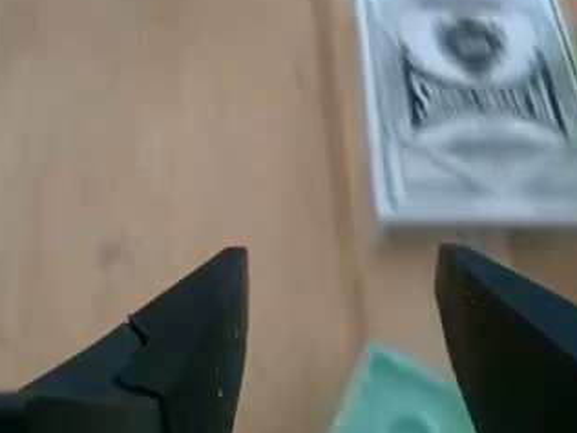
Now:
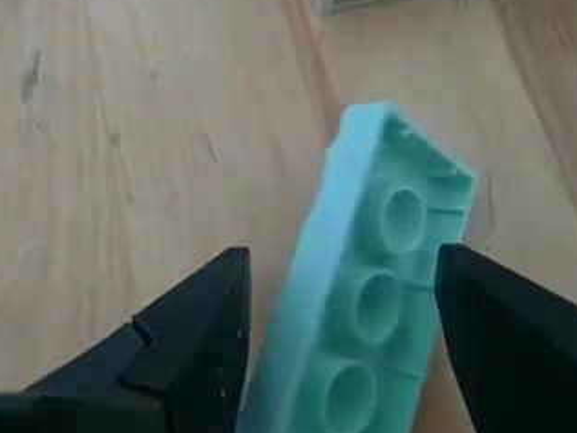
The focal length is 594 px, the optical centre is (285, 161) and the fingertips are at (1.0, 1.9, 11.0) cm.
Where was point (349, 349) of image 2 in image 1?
out of view
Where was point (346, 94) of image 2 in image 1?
[374, 327]
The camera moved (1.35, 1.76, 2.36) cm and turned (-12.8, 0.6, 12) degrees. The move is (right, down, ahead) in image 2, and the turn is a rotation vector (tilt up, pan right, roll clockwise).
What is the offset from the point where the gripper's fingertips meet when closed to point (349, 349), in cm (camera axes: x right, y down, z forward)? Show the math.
Match in image 1: out of view, so can't triangulate
Depth by eye ≈ 10.3 cm
Right of the camera = (x - centre x) * depth / focal length = (349 - 285) * 10.3 / 594 = 1.1 cm
Down from the camera = (y - centre y) * depth / focal length = (349 - 161) * 10.3 / 594 = 3.3 cm
From the fingertips = (right, down, depth) - fingertips = (1.1, 3.3, 10.3) - (1.0, 1.9, 11.0) = (0.1, 1.4, -0.7) cm
Between the fingers? maybe
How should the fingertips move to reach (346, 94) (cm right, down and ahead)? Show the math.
Match in image 1: (374, 327)
Lens distortion: small
Corrected for the turn = (374, 327) rotated by (12.8, -0.6, -12) degrees = (383, 171)
Shift in y = 171 - 94 = 77 px
Pixels from centre = 171 - 161 = 10 px
Depth = (focal length * move down - pixels from centre * move ahead) / shift = (594 * 1.76 - 10 * 2.36) / 77 = (1045.44 - 23.6) / 77 = 1021.84 / 77 = 13.3 cm
Right of the camera = (x - centre x) * depth / focal length = (346 - 285) * 13.3 / 594 = 1.4 cm
Down from the camera = (y - centre y) * depth / focal length = (94 - 161) * 13.3 / 594 = -1.5 cm
From the fingertips = (right, down, depth) - fingertips = (1.4, -1.5, 13.3) - (1.0, 1.9, 11.0) = (0.4, -3.4, 2.3) cm
Between the fingers? no
